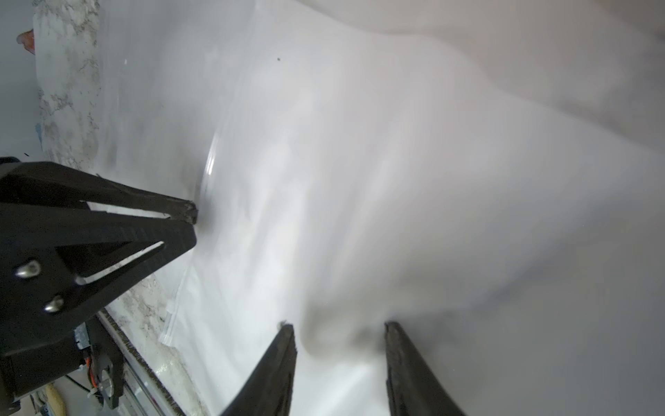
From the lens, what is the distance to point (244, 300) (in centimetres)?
14.0

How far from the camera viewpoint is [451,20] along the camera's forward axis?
7.6 cm

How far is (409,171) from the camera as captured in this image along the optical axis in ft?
0.285

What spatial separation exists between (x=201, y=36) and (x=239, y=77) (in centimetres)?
4.6

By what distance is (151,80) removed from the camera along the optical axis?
0.176m

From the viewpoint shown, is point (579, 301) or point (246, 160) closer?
point (579, 301)

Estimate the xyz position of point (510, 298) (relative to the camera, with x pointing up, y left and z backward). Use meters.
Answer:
(-0.028, -0.057, -0.075)

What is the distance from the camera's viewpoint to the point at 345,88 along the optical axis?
9.5 centimetres

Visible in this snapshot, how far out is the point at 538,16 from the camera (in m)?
0.065

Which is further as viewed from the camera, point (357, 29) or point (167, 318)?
point (167, 318)

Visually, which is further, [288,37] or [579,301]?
[288,37]

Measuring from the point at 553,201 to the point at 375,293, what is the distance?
0.066 metres

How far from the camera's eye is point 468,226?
79 millimetres

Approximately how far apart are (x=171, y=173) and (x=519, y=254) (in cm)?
20.6

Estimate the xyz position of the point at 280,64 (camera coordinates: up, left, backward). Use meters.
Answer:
(0.063, 0.026, -0.110)

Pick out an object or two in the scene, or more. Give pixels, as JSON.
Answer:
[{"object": "bag film", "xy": [359, 181]}]

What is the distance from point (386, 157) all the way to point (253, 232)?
0.083 metres

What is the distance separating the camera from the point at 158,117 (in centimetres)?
17.5
